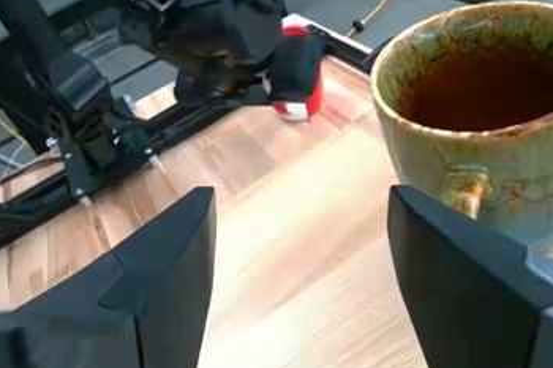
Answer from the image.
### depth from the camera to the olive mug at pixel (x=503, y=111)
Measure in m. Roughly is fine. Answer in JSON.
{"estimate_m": 0.28}

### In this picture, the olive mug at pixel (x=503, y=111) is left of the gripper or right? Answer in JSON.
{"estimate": "right"}

